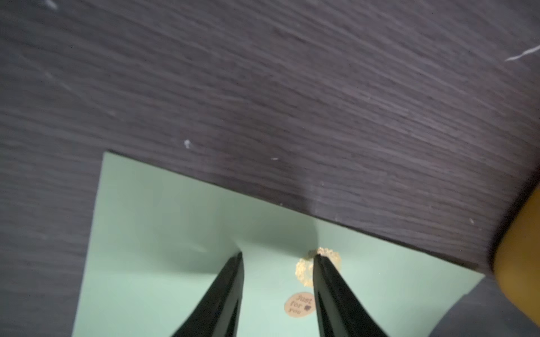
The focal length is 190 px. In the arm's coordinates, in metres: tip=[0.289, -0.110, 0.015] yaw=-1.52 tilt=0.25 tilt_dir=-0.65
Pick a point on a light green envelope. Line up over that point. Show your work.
Light green envelope: at (171, 225)
Spot straight below the gripper: (272, 263)
Gap right in the picture ~ -0.046 m
Gap up in the picture ~ 0.026 m
Picture right, in the arm's axes = (cos(yaw), sin(yaw)) = (cos(-1.52), sin(-1.52)) = (0.051, -0.999)
Picture up, in the arm's axes = (-sin(yaw), cos(yaw)) = (0.999, 0.051)
Move = gap right * picture right + gap up * picture up = -0.046 * (0.051, -0.999) + 0.026 * (0.999, 0.051) = (0.024, 0.047) m
Target = tip + move = (0.289, -0.110) + (0.024, 0.047) = (0.313, -0.063) m
Length of the move = sqrt(0.024**2 + 0.047**2) = 0.053 m
Lined up to begin with (within 0.02 m)? 0.053 >= 0.02, so no
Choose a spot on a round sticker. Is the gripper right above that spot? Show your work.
Round sticker: at (301, 303)
Spot straight below the gripper: (272, 263)
Gap right in the picture ~ 0.017 m
Gap up in the picture ~ -0.029 m
Picture right, in the arm's axes = (cos(yaw), sin(yaw)) = (cos(-1.52), sin(-1.52)) = (0.051, -0.999)
Picture up, in the arm's axes = (-sin(yaw), cos(yaw)) = (0.999, 0.051)
Move = gap right * picture right + gap up * picture up = 0.017 * (0.051, -0.999) + (-0.029) * (0.999, 0.051) = (-0.028, -0.018) m
Target = tip + move = (0.289, -0.110) + (-0.028, -0.018) = (0.261, -0.128) m
Length of the move = sqrt((-0.028)**2 + (-0.018)**2) = 0.033 m
Lined up (within 0.02 m)? 0.033 >= 0.02, so no
